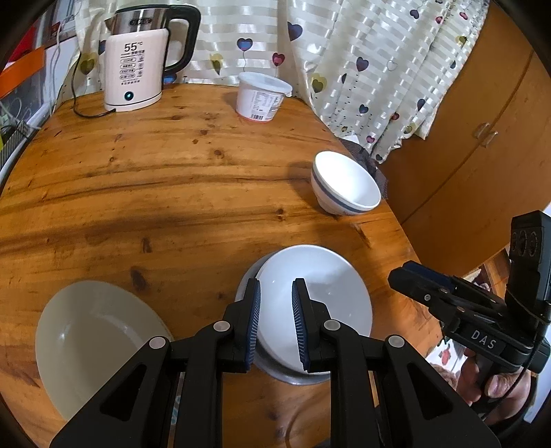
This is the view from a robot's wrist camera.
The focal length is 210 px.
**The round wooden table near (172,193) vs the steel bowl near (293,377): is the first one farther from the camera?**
Yes.

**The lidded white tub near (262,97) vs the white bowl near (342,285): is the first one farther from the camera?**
Yes.

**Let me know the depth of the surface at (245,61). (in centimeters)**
~49.0 cm.

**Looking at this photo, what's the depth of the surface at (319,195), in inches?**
~11.0 in.

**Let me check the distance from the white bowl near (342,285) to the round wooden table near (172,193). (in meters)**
~0.225 m.

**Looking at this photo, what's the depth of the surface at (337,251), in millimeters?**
~280 mm.

